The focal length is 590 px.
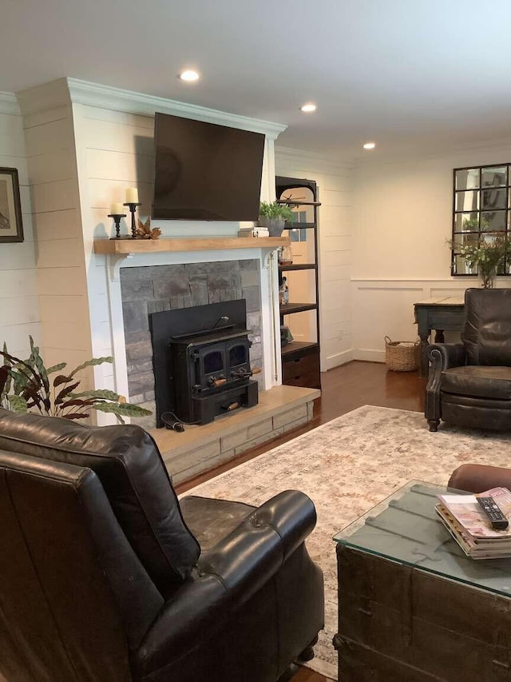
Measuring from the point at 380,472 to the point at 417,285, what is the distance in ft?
11.8

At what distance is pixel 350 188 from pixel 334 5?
4683 mm

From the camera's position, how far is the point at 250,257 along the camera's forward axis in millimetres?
4727

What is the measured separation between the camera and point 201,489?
3.50 metres

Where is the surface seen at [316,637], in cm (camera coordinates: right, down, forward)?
(22, 105, 207)

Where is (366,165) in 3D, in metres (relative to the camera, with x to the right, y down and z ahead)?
(1.30, -2.07, 6.90)

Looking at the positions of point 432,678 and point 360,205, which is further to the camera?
point 360,205

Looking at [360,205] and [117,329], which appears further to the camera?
[360,205]

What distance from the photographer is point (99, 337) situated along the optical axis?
3617 millimetres

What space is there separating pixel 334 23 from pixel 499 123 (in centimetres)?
313

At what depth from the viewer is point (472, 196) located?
20.6ft

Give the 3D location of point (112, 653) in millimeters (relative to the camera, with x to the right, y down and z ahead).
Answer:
(-329, 720, 1352)

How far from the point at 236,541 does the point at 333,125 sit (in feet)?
13.2

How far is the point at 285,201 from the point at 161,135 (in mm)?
1893

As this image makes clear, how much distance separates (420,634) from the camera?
1719 mm

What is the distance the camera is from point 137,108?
12.3ft

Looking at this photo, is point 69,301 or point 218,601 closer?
point 218,601

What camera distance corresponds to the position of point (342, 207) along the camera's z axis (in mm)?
6938

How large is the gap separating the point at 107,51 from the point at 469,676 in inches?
117

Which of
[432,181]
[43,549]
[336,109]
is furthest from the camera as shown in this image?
[432,181]

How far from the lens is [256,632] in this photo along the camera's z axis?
5.65 feet

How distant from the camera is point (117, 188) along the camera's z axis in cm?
370

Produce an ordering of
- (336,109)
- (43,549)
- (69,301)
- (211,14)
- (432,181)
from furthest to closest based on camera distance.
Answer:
(432,181)
(336,109)
(69,301)
(211,14)
(43,549)
